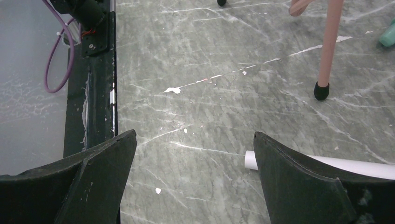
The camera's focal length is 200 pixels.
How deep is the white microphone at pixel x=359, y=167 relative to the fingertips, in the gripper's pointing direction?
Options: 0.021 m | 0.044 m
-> 0.021 m
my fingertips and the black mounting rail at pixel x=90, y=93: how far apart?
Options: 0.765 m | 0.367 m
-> 0.367 m
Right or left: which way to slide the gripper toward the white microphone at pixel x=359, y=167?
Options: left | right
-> right
